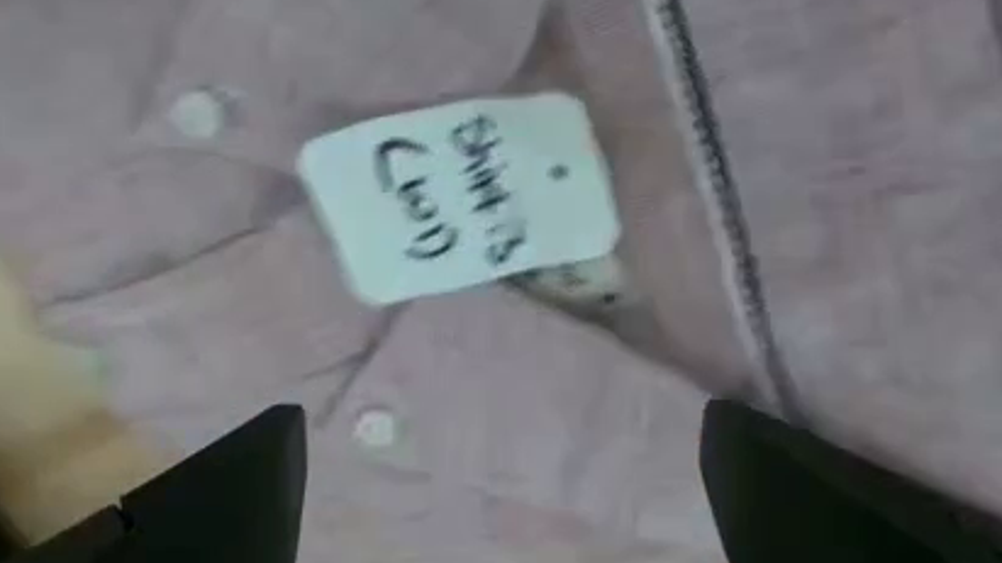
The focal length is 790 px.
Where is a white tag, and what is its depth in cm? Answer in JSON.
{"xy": [459, 186], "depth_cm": 13.2}
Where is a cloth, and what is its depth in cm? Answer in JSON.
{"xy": [866, 30], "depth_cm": 11.5}
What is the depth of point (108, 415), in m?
0.215
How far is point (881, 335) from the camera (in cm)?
13.1
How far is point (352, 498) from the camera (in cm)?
18.7
